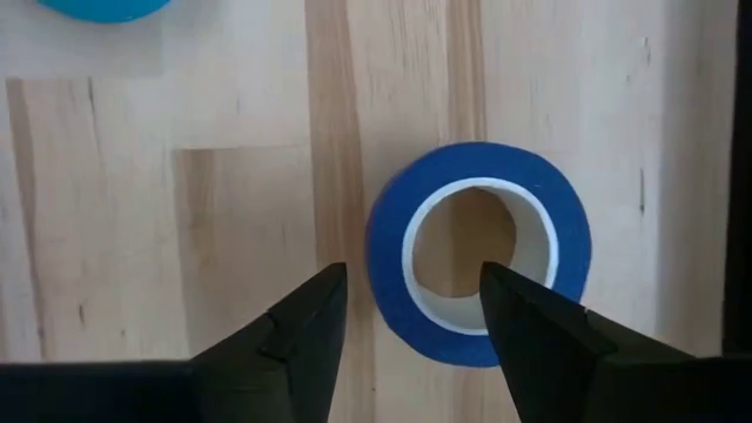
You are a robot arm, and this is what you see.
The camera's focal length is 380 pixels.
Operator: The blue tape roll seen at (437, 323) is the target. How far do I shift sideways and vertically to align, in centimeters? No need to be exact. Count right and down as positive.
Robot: 0, 1
